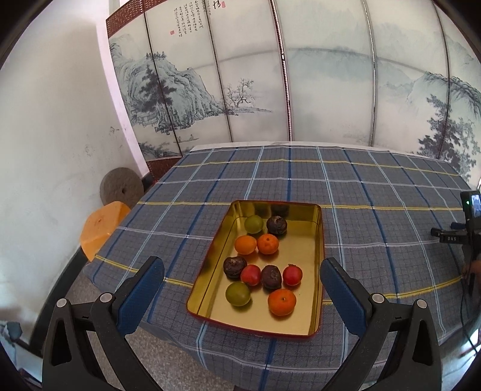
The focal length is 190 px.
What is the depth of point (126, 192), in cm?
149.4
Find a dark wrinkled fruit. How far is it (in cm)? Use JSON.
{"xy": [234, 265], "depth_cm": 28.5}
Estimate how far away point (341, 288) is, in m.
0.08
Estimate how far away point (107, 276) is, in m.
0.32
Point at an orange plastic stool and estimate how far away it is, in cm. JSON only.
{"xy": [101, 224], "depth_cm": 74.3}
